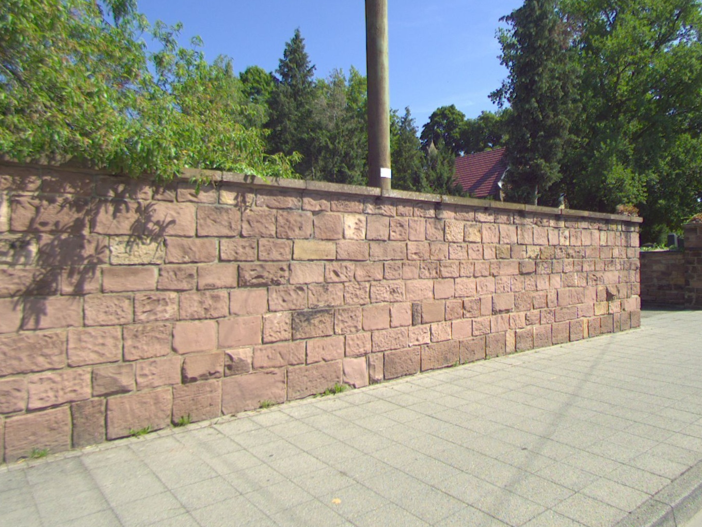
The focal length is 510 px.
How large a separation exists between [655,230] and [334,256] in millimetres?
35590

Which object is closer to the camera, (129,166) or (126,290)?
(129,166)

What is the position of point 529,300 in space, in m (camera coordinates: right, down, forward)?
(2.46, 0.49, 6.92)

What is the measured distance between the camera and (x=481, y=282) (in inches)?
248

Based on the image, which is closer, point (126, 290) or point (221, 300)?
point (126, 290)

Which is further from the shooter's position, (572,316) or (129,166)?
(572,316)

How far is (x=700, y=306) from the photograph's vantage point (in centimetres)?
1217

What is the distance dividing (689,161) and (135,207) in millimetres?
30178

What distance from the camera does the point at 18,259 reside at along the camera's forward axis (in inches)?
137

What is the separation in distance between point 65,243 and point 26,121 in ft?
2.57

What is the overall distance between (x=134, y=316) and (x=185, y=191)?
0.99 m

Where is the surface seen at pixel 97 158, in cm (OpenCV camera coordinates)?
(-171, -69, 358)

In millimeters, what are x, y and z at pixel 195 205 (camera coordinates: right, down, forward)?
(-1233, -442, 4167)

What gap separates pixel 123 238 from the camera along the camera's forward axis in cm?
386

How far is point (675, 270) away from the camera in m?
12.9

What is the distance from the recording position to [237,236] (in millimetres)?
4393

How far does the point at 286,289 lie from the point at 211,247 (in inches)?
29.7

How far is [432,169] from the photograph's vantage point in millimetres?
29533

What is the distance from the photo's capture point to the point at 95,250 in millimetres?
3735

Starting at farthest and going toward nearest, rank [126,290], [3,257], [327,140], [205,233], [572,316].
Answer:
[327,140] > [572,316] > [205,233] > [126,290] > [3,257]

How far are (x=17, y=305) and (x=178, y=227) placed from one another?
115cm

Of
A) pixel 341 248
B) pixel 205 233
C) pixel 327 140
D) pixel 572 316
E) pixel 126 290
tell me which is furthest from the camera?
pixel 327 140

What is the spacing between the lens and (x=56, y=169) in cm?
359
